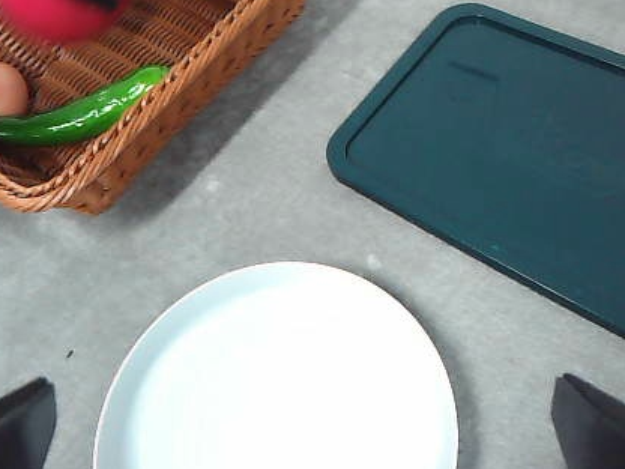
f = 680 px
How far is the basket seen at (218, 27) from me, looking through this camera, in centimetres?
43
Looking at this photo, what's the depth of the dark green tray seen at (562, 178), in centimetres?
39
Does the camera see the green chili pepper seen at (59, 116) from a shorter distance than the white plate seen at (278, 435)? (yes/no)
no
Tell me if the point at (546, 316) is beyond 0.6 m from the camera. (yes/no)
no
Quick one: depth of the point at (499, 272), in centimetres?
37
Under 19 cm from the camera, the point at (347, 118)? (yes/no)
no
